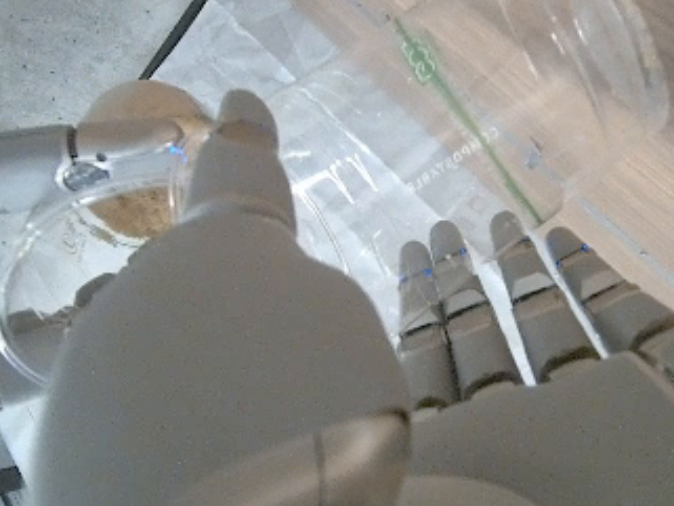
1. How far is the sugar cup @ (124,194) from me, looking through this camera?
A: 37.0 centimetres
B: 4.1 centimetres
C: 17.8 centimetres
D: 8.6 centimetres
C: 17.8 centimetres
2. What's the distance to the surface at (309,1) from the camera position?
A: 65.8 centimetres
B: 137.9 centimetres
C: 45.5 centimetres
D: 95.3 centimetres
A: 65.8 centimetres
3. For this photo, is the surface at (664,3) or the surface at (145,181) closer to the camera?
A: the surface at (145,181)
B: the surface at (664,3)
B: the surface at (664,3)
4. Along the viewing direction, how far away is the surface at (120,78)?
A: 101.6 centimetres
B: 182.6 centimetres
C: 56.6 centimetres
A: 101.6 centimetres
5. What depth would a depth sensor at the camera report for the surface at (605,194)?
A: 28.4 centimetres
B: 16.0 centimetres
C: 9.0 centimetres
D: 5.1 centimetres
A: 28.4 centimetres
